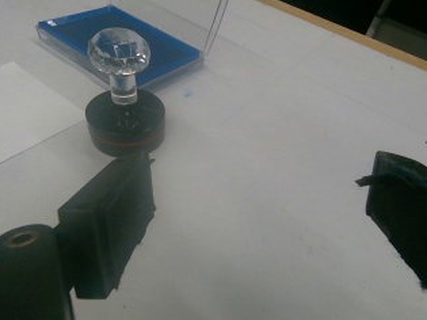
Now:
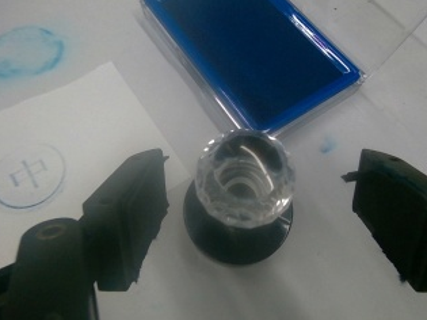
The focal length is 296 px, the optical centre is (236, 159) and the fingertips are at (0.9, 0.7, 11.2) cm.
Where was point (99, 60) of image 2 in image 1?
[2, 62]
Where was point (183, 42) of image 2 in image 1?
[76, 45]
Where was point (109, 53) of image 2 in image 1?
[10, 58]
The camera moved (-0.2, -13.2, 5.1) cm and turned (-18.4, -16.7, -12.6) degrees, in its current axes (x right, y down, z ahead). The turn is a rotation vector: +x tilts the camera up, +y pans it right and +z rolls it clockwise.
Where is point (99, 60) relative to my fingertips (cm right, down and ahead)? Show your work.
In image 1: (2, 62)
Lens distortion: small
With the camera's turn undone = (2, 62) rotated by (18.4, 16.7, 12.6) degrees = (125, -75)
Disparity in y = -75 - 60 = -135 px
Pixels from centre = -75 - 159 = -234 px
Depth = (focal length * move down - pixels from centre * move ahead) / disparity = (296 * (-13.2) - (-234) * 5.1) / (-135) = (-3907.2 - (-1193.4)) / (-135) = -2713.8 / (-135) = 20.1 cm
Right of the camera = (x - centre x) * depth / focal length = (99 - 236) * 20.1 / 296 = -9.3 cm
Down from the camera = (y - centre y) * depth / focal length = (60 - 159) * 20.1 / 296 = -6.7 cm
From the fingertips = (right, down, depth) - fingertips = (-9.3, -6.7, 20.1) - (0.9, 0.7, 11.2) = (-10.2, -7.4, 8.9) cm
Between the fingers? no
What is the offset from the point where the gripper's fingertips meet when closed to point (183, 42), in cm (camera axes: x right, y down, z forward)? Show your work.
In image 1: (76, 45)
Lens distortion: small
With the camera's turn undone = (76, 45) rotated by (18.4, 16.7, 12.6) degrees = (195, -92)
Disparity in y = -92 - 42 = -134 px
Pixels from centre = -92 - 159 = -251 px
Depth = (focal length * move down - pixels from centre * move ahead) / disparity = (296 * (-13.2) - (-251) * 5.1) / (-134) = (-3907.2 - (-1280.1)) / (-134) = -2627.1 / (-134) = 19.6 cm
Right of the camera = (x - centre x) * depth / focal length = (183 - 236) * 19.6 / 296 = -3.5 cm
Down from the camera = (y - centre y) * depth / focal length = (42 - 159) * 19.6 / 296 = -7.7 cm
From the fingertips = (right, down, depth) - fingertips = (-3.5, -7.7, 19.6) - (0.9, 0.7, 11.2) = (-4.4, -8.4, 8.4) cm
Between the fingers? no
